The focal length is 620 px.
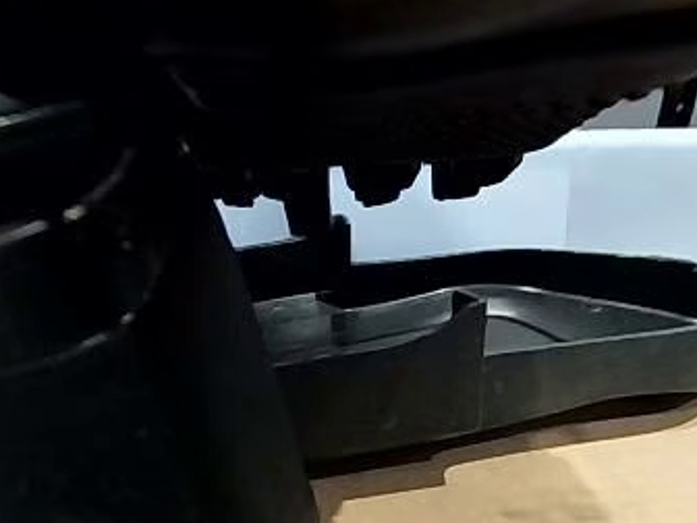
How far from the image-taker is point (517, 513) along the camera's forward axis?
4.35 inches

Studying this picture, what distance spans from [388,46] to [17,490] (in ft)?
0.168

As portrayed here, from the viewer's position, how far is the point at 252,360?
0.064m

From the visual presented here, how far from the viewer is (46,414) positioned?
0.162ft

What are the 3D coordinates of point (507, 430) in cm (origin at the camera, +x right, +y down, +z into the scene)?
(3.4, 3.7, 13.5)

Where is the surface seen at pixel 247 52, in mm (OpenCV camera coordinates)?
(-9, -18, 58)

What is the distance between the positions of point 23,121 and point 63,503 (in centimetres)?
3.4

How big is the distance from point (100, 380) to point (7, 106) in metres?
0.026

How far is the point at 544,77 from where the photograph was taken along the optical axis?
66 millimetres

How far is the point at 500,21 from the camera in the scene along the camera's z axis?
0.058 m

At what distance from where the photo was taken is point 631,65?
66mm

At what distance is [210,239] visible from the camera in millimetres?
61

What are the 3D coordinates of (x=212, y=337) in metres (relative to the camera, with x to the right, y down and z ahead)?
(-0.013, 0.007, 0.058)

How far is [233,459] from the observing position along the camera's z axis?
0.059 metres

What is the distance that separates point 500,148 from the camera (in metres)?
0.081

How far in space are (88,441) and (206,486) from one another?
0.012 metres

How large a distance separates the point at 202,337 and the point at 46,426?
1.5 cm
